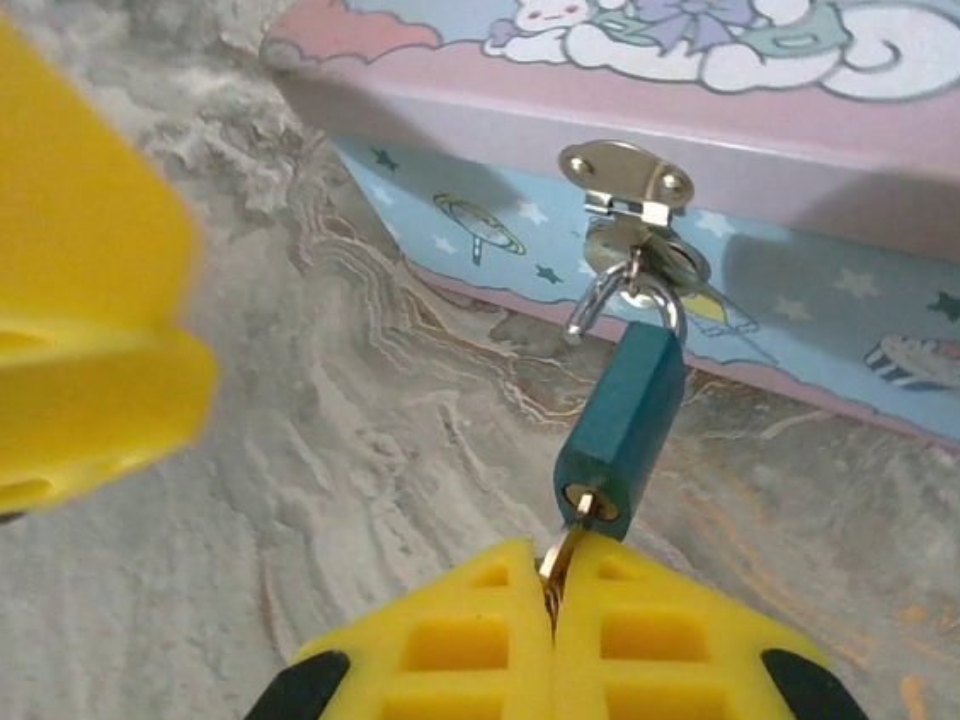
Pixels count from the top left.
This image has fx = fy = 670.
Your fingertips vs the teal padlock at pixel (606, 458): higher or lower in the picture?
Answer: lower
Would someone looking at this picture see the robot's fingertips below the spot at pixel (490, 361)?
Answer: yes
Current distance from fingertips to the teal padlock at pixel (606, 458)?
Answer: 0.022 m
